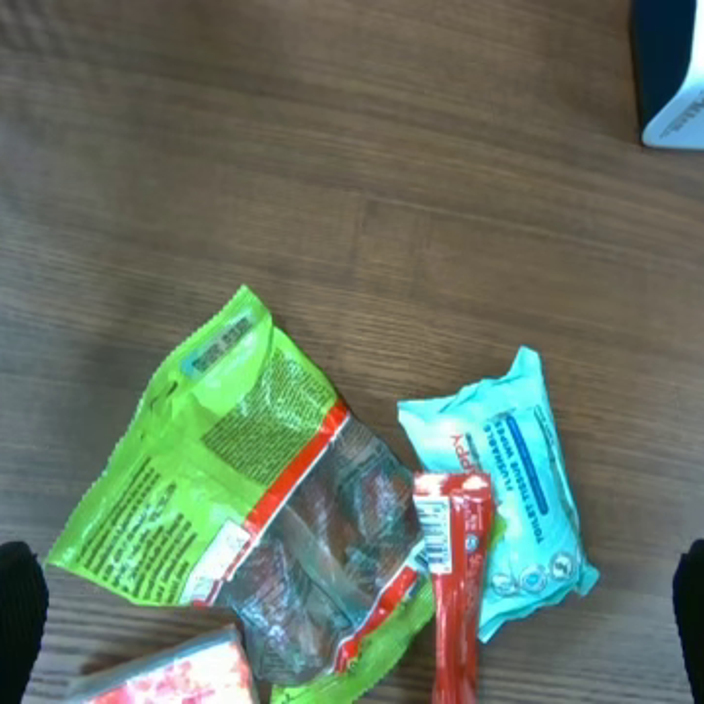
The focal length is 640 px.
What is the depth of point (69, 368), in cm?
29.6
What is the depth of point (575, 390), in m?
0.348
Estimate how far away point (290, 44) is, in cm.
34.2
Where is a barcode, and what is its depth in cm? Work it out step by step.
Pixel: (429, 505)
Opposite edges: (431, 498), (436, 574)
Size in the image = √((436 − 431)² + (574 − 498)²) = 76 px
Actual size ≈ 3.4 cm
Distance from the camera = focal length × actual size ÷ size in the image = 640 × 3.4 ÷ 76 = 28.6 cm
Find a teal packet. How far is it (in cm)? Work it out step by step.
Pixel: (482, 431)
Opposite edges: (468, 386), (549, 603)
Size in the image = √((549 − 468)² + (603 − 386)²) = 232 px
Actual size ≈ 11.0 cm
Distance from the camera = focal length × actual size ÷ size in the image = 640 × 11.0 ÷ 232 = 30.3 cm
